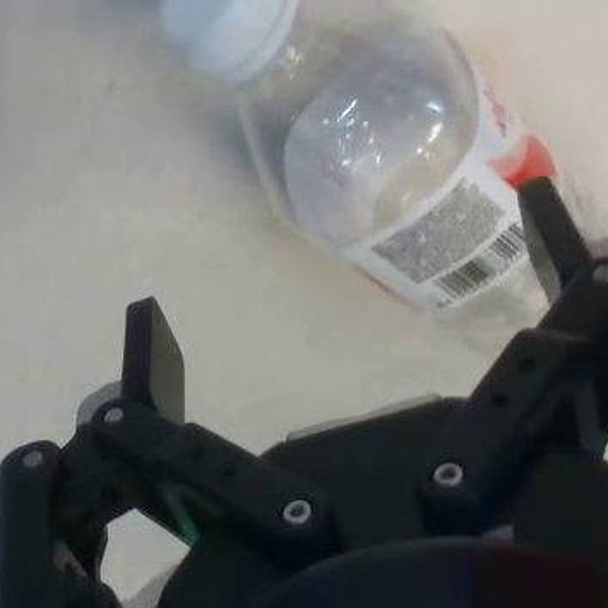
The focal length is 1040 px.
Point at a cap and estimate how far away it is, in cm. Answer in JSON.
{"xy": [228, 28], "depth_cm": 24.5}
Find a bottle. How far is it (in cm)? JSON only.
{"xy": [387, 148], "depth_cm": 27.1}
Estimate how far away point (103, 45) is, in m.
0.294
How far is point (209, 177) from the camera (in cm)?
34.0
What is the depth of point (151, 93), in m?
0.309
